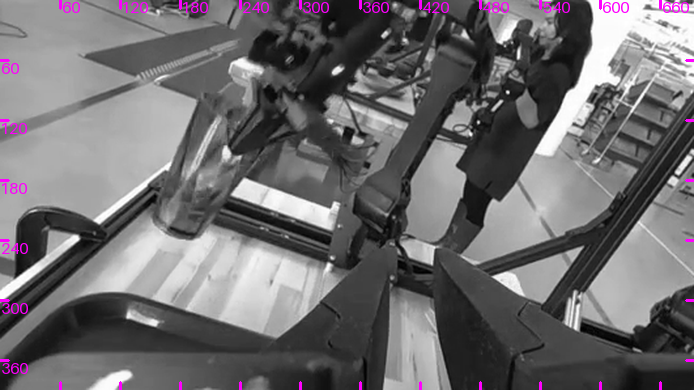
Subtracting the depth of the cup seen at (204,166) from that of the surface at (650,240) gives three hundred seventy centimetres.
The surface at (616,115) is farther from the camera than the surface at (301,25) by four hundred sixty-four centimetres.
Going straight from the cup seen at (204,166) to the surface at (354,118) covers one hundred thirty-four centimetres.
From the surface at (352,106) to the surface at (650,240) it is four hundred three centimetres.
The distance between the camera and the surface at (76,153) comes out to two hundred thirty-five centimetres.
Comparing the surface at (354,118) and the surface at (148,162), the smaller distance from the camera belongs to the surface at (354,118).
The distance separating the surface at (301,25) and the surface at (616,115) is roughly five hundred eighty centimetres.
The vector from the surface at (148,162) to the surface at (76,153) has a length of thirty-four centimetres.
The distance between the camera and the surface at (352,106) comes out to one hundred seventy-eight centimetres.
